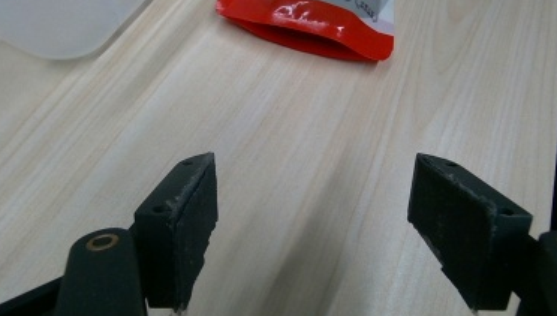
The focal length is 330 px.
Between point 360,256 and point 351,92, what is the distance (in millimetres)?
80

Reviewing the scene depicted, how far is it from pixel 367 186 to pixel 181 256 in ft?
0.319

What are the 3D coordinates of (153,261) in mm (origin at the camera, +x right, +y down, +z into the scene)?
(-25, 21, 65)

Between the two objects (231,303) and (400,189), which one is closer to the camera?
(231,303)

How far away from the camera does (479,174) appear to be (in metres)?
0.150

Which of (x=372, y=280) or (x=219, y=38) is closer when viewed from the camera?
(x=372, y=280)

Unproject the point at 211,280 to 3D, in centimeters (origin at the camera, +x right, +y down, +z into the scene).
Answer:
(-2.5, 4.6, 12.3)

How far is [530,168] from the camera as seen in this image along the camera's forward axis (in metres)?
0.155

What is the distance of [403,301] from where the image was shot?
0.412 feet

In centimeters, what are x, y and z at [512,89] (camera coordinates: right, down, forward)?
(12.9, -3.8, 17.4)

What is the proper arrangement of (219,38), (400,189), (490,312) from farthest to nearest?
(219,38) → (400,189) → (490,312)

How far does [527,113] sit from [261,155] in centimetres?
14.4

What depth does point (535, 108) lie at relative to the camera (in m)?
0.170

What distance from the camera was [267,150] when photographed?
146mm

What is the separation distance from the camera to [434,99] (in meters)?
0.166

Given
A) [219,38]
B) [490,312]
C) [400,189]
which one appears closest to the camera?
[490,312]

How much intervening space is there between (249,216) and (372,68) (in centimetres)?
10.1

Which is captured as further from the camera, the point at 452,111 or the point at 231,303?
the point at 452,111

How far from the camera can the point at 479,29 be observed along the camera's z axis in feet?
0.622

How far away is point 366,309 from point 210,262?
0.204 ft

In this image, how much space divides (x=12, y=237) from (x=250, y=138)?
0.321 feet

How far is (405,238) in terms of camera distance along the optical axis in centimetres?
13.6

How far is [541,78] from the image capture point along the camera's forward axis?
0.179m
